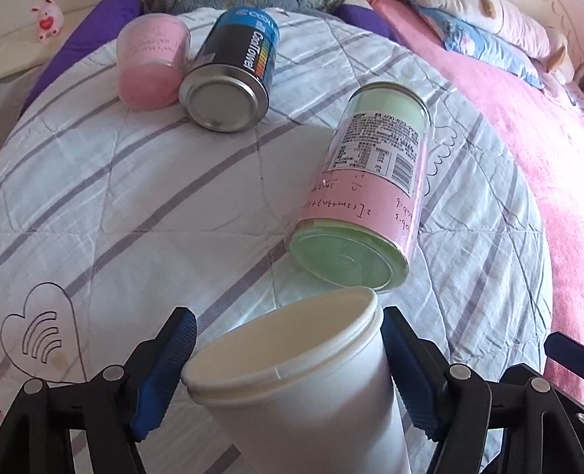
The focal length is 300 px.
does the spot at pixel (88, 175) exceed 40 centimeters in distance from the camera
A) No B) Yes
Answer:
A
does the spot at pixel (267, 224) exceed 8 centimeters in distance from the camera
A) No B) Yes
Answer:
B
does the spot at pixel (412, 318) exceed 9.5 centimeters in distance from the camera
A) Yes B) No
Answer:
A
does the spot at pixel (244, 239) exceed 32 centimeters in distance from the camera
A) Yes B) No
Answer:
B
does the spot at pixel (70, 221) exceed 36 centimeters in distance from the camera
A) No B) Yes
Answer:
A
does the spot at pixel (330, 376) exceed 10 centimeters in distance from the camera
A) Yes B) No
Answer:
B
